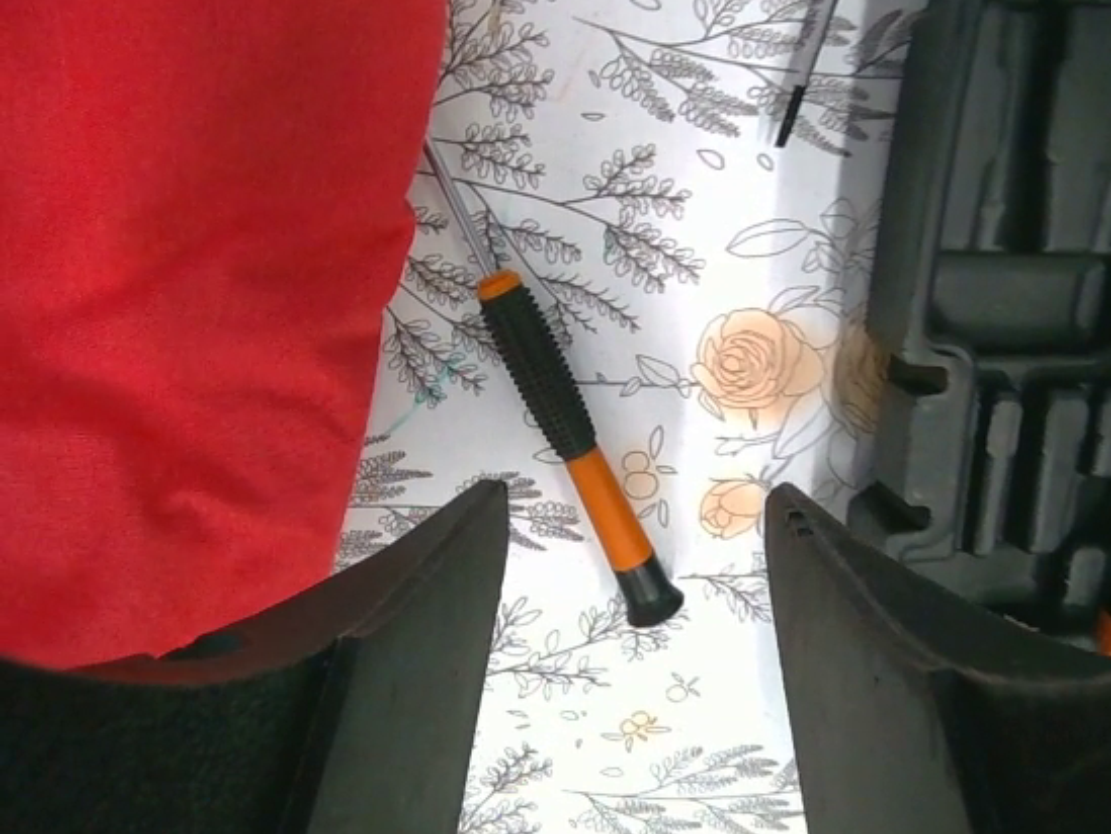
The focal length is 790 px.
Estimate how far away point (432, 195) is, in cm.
17.6
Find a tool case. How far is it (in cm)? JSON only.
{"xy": [1099, 77], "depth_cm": 16.8}
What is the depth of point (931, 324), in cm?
17.2
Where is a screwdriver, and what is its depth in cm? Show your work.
Position in the image: (519, 330)
Edges: (520, 394), (569, 370)
Size in the image = sqrt((569 - 520)**2 + (394 - 370)**2) = 55 px
Real size ~ 1.3 cm
Distance = focal length * real size / size in the image = 790 * 1.3 / 55 = 18.7 cm
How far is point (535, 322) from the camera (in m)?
0.178
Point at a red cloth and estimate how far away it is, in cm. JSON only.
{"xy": [217, 73], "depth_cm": 13.8}
